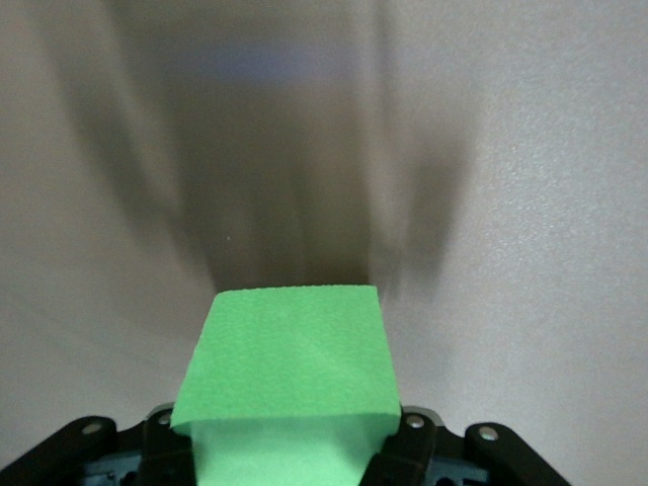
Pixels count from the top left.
[INFO] the green block seen at (289, 354) depth value: 0.118 m.
[INFO] estimated 3D distance, the green block seen at (289, 354) to the spot at pixel (269, 398): 0.016 m.
[INFO] camera depth of the spot at pixel (559, 157): 0.120 m.
[INFO] the spot at pixel (346, 462) distance from the spot at pixel (412, 86): 0.110 m.
[INFO] d(the spot at pixel (15, 112), the spot at pixel (111, 204)): 0.048 m.
[INFO] the spot at pixel (111, 204) minus the spot at pixel (269, 398) depth: 0.061 m.
